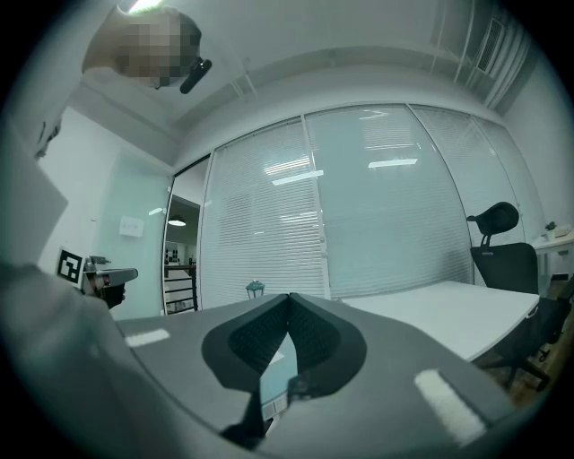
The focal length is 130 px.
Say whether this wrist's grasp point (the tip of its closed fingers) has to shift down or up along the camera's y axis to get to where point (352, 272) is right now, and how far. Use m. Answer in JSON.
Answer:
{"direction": "down", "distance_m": 0.215}

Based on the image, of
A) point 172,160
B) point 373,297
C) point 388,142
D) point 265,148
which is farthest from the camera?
point 172,160

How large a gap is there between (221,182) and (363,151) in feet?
4.068

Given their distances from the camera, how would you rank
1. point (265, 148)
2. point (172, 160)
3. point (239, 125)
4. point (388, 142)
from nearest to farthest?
point (388, 142) < point (265, 148) < point (239, 125) < point (172, 160)

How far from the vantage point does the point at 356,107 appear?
90.9cm

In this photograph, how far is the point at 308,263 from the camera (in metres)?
0.812

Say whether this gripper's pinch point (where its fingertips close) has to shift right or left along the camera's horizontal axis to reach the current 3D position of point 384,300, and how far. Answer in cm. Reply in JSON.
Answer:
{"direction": "right", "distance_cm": 50.0}

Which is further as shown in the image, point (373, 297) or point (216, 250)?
point (216, 250)

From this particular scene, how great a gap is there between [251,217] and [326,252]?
59.9 centimetres

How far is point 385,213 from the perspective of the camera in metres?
0.722

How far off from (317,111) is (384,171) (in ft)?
2.680

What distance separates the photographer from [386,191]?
738mm

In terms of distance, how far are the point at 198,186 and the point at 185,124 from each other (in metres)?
1.138

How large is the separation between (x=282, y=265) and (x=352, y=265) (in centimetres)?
43.1

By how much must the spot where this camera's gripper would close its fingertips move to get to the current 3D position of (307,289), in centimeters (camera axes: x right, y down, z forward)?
(11.5, 32.7, 67.5)

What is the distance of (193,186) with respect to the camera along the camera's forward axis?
1958 millimetres

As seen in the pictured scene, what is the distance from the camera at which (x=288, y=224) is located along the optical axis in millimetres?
904

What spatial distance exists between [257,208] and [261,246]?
0.287 m

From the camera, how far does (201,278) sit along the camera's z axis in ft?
3.397

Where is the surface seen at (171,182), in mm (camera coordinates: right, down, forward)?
(-1675, -636, 1525)

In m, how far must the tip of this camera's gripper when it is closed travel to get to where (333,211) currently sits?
0.786

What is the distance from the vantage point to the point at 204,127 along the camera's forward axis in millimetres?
1547

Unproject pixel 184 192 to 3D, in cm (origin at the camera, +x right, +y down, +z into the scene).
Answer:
(-173.2, -57.3, 187.6)

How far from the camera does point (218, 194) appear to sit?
117.5cm

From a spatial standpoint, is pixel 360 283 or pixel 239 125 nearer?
pixel 360 283

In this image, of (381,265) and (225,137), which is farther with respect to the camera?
(225,137)

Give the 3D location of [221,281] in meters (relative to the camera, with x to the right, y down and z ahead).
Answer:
(-0.534, 0.429, 0.971)
